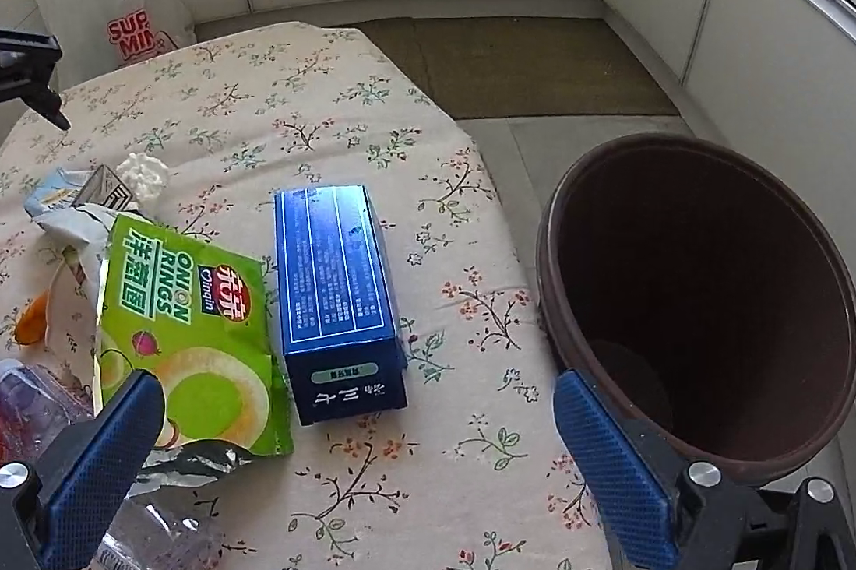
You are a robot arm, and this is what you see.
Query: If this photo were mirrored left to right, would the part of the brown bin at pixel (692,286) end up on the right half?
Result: No
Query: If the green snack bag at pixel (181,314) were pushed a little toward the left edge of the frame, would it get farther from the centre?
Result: Yes
